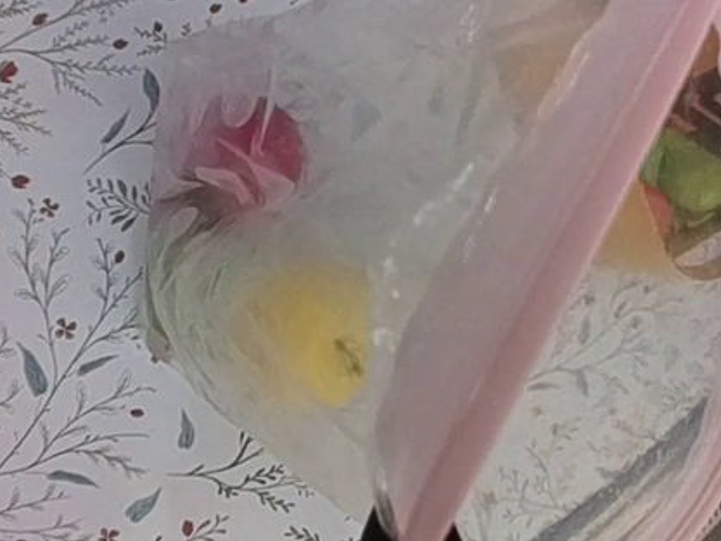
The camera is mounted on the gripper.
Operator: How far into the scene is the spot at pixel (230, 45), counting from the camera?
Options: 75 mm | 355 mm | 163 mm | 34 mm
Robot: 355 mm
Operator: What depth does the camera see the spot at pixel (102, 227) at?
Options: 347 mm | 637 mm
Robot: 347 mm
Operator: please estimate depth for the spot at pixel (144, 26)
Options: 159 mm | 237 mm | 353 mm
Robot: 353 mm
Operator: What is the distance between the spot at pixel (102, 227) and the spot at pixel (144, 26), measured point to point?
Options: 135 mm | 92 mm | 198 mm | 63 mm
Robot: 135 mm
Operator: What's the z-distance of the spot at pixel (106, 223) from the camera?
Options: 170 mm | 348 mm
Robot: 348 mm
Operator: Compute the depth of the spot at pixel (109, 420) in camera coordinates.
Options: 2862 mm | 346 mm | 1415 mm | 700 mm
Robot: 346 mm
Operator: Could you estimate how far the spot at pixel (168, 75) is from the camera?
Options: 165 mm | 355 mm | 36 mm | 77 mm
Robot: 355 mm
Operator: How far is the spot at pixel (204, 431) from me, looking through this camera?
Options: 177 mm | 364 mm
Robot: 364 mm
